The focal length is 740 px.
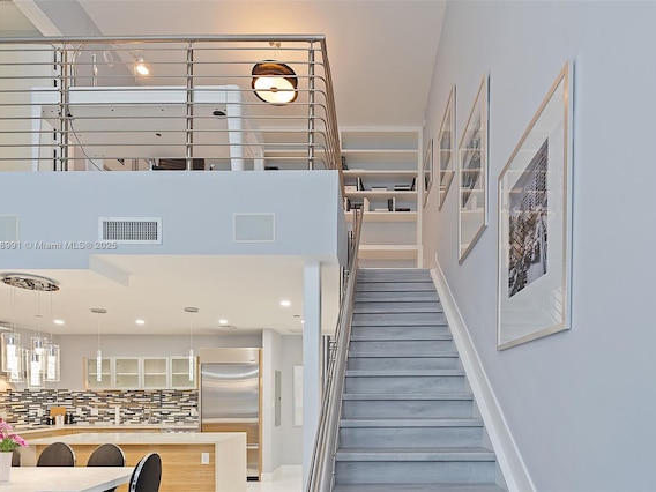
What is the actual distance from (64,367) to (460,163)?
28.2 ft

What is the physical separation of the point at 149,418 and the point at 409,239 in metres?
5.16

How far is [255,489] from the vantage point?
32.8 ft

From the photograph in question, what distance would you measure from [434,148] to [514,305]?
4.74 meters

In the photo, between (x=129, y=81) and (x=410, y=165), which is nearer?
(x=129, y=81)

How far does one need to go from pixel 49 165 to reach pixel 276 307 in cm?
275

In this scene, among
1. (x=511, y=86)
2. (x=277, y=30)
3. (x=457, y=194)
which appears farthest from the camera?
(x=277, y=30)

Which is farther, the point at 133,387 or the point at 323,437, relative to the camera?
the point at 133,387

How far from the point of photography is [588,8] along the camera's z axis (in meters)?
2.35

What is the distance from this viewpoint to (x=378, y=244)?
33.1 feet

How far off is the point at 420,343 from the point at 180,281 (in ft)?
6.16

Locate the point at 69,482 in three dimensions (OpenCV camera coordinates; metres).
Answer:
(-1.75, 1.60, 5.00)

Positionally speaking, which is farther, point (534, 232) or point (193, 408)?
point (193, 408)

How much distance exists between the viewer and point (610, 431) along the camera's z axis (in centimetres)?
211

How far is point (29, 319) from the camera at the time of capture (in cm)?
945

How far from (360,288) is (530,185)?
3727mm

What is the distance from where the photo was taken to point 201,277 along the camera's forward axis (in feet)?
17.9

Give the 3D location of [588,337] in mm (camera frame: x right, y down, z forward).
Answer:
(823, 290, 2311)

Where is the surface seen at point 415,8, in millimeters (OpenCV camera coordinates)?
(829, -2256, 6977)

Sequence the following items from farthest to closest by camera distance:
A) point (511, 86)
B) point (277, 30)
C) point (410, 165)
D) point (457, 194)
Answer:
point (410, 165)
point (277, 30)
point (457, 194)
point (511, 86)

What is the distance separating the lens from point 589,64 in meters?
2.34

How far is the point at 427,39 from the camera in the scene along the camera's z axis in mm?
7619

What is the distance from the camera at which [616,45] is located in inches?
82.0
